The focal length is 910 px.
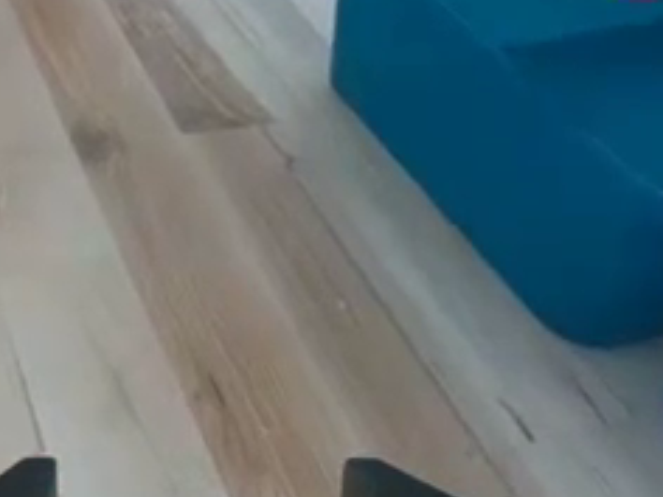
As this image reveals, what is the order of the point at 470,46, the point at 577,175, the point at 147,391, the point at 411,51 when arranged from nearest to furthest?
the point at 147,391, the point at 577,175, the point at 470,46, the point at 411,51

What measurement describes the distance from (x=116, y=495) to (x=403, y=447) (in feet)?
0.279

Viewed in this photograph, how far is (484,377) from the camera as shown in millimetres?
299

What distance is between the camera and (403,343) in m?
0.301

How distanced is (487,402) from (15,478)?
21.7cm

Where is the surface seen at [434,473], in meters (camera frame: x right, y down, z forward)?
(0.028, 0.064, 0.267)

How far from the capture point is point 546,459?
281 millimetres

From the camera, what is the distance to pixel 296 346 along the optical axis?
0.952ft

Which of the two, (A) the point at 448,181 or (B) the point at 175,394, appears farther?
(A) the point at 448,181

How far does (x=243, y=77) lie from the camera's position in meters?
0.398

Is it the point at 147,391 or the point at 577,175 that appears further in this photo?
the point at 577,175

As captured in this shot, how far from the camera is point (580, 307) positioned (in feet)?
1.006

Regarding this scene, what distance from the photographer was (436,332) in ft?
1.014

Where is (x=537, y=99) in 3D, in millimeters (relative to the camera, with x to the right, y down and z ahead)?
(58, -43, 295)

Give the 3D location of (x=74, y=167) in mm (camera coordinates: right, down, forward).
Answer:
(-95, -31, 331)

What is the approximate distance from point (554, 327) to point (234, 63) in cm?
17.8

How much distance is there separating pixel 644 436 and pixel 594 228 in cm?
6.5

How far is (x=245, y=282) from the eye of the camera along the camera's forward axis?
0.306m

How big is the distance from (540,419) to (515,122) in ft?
0.301

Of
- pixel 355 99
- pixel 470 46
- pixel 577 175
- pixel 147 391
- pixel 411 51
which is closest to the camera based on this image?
pixel 147 391

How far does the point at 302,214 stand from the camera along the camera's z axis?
0.338m

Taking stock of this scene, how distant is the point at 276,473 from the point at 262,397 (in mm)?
27

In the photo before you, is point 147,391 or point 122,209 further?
point 122,209
